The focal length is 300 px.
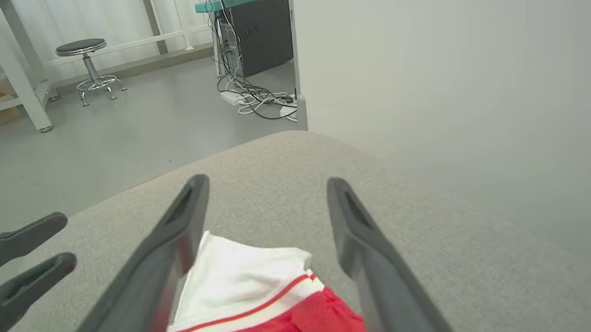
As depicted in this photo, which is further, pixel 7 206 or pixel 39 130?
pixel 39 130

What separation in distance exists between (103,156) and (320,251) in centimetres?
158.5

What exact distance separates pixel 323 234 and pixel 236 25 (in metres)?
1.881

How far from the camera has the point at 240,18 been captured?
6.170 ft

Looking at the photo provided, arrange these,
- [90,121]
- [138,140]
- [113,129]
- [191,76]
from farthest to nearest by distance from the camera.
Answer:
1. [191,76]
2. [90,121]
3. [113,129]
4. [138,140]

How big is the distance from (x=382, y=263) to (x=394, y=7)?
2.214 feet

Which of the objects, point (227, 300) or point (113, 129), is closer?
point (227, 300)

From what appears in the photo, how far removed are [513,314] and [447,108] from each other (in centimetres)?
45.6

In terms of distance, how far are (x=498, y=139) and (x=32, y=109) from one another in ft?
8.625

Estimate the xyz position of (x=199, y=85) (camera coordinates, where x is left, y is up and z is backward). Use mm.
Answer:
(717, 604, -2196)

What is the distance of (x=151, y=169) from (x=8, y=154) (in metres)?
1.208

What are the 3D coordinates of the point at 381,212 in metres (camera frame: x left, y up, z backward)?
(-0.098, -0.053, -0.357)

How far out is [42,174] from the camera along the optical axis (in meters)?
1.424

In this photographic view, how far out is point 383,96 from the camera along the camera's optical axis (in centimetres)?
74.3

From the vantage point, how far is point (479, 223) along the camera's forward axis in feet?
1.117

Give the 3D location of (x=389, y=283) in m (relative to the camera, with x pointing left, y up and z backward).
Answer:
(-0.021, -0.027, -0.070)

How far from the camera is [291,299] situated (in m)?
0.231

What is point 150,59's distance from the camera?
272.3 cm

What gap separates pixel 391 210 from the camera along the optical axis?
0.360 meters

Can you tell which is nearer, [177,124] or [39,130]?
[177,124]

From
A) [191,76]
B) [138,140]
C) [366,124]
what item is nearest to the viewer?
[366,124]

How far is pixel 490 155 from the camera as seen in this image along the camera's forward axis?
57.7 centimetres

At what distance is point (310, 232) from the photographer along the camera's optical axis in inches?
13.07
